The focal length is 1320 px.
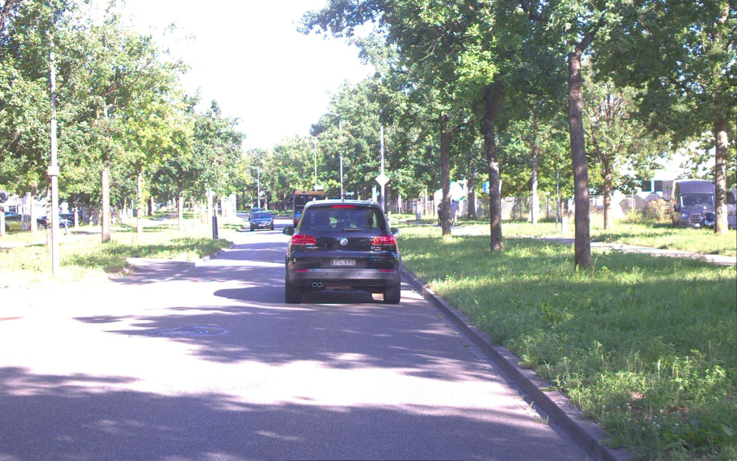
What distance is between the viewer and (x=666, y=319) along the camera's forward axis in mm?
13892

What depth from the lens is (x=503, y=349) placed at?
13566 mm

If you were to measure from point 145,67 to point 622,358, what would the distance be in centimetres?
3603

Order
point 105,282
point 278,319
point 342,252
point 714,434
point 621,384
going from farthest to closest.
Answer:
1. point 105,282
2. point 342,252
3. point 278,319
4. point 621,384
5. point 714,434

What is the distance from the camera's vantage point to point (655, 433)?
8.04 metres

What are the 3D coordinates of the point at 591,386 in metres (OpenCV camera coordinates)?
(1.74, 1.23, 10.14)

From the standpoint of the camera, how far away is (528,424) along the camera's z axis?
9.43m

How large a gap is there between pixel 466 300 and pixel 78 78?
1589 cm

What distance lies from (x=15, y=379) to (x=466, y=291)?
9.62 meters

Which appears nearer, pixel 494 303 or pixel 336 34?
pixel 494 303

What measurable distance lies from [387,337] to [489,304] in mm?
2617

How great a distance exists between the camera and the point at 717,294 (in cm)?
1737

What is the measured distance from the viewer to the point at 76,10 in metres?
26.3

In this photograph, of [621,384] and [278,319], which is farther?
[278,319]

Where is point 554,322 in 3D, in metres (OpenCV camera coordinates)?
(2.09, 1.06, 14.60)

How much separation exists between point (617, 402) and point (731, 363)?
1.76 meters

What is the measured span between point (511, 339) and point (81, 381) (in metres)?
4.46

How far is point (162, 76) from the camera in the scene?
47731 mm

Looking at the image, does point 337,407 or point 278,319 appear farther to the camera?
point 278,319

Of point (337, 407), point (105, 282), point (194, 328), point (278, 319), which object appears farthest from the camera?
point (105, 282)

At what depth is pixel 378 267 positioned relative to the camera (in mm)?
19871

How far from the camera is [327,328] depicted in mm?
16859

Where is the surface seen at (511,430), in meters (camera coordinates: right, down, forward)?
(1.02, 1.42, 9.25)
